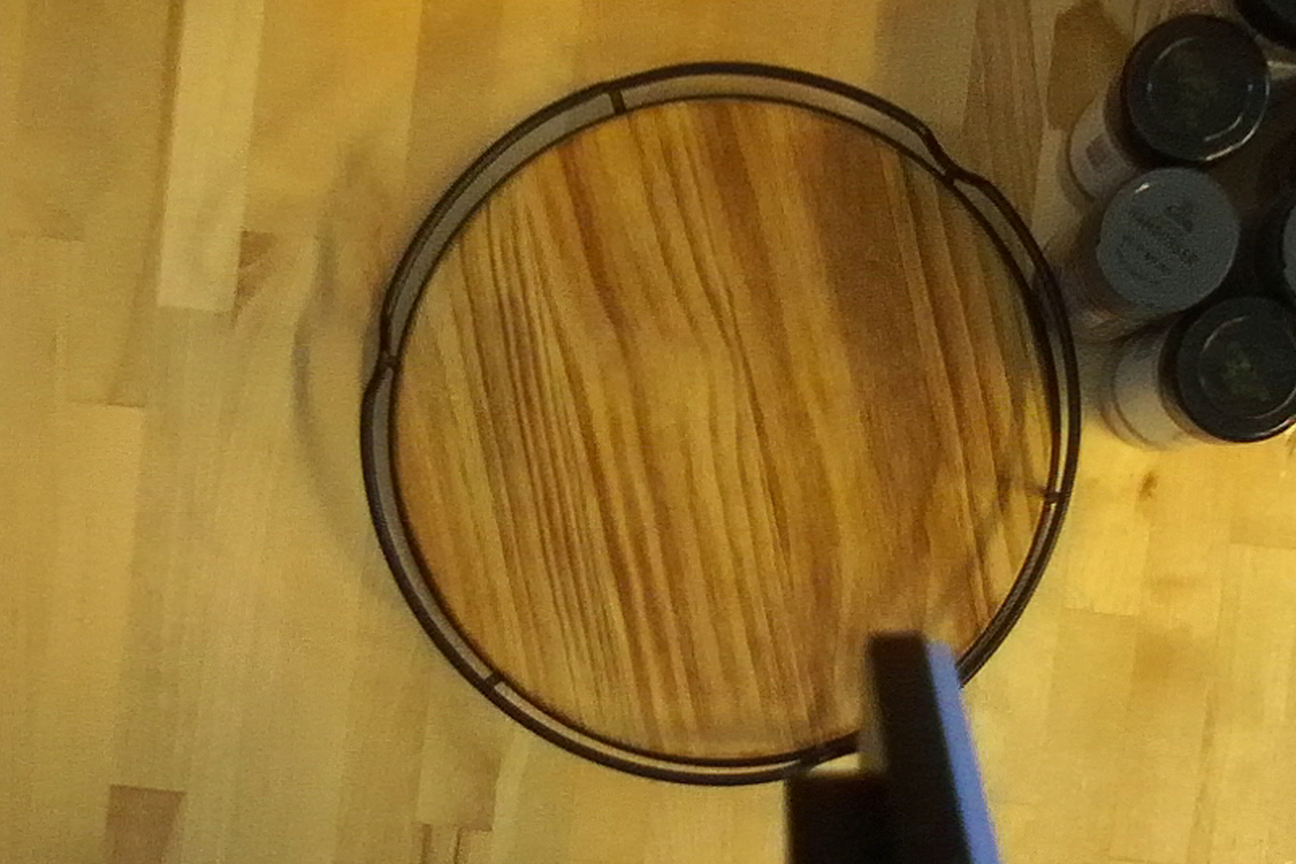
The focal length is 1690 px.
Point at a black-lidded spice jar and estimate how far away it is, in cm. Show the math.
Location: (1175, 115)
Edge pixels: (1141, 36), (1181, 165)
Apparent size = √((1181 − 1141)² + (165 − 36)²) = 135 px
Real size ≈ 4.0 cm
Distance from the camera = focal length × real size ÷ apparent size = 1690 × 4.0 ÷ 135 = 50.1 cm
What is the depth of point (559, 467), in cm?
58.8
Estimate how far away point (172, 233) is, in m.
0.611
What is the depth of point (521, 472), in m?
0.588
